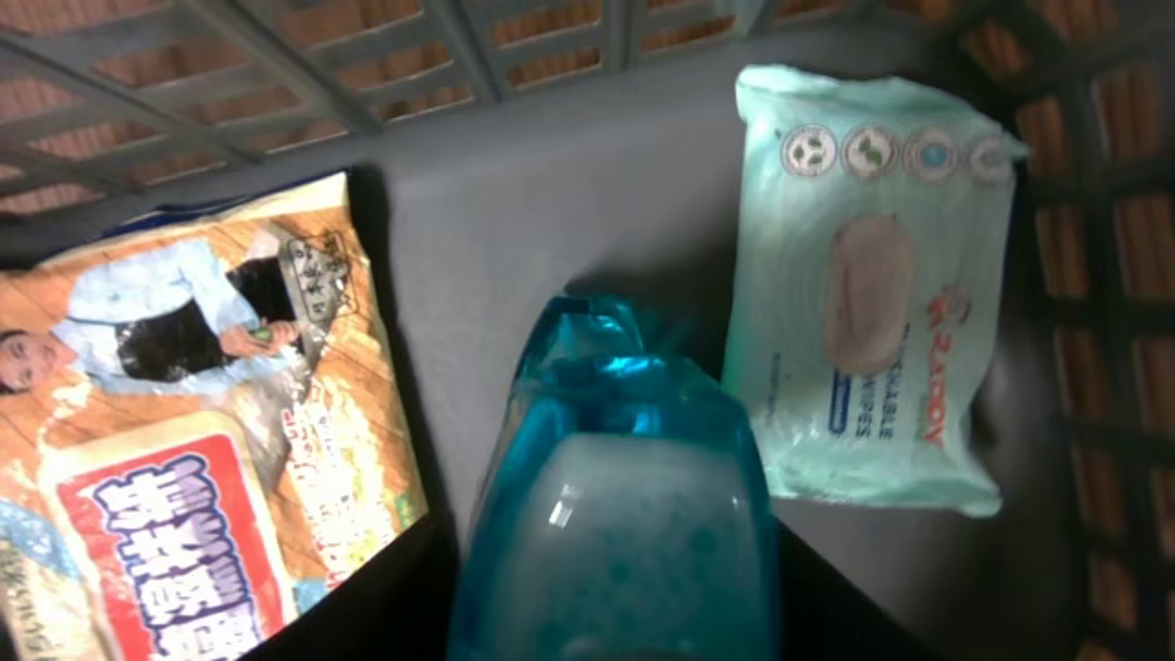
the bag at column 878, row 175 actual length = 11.8 centimeters
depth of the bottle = 6.5 centimeters
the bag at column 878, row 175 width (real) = 6.9 centimeters
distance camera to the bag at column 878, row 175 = 15.6 centimeters
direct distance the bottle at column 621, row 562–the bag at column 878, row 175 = 13.3 centimeters
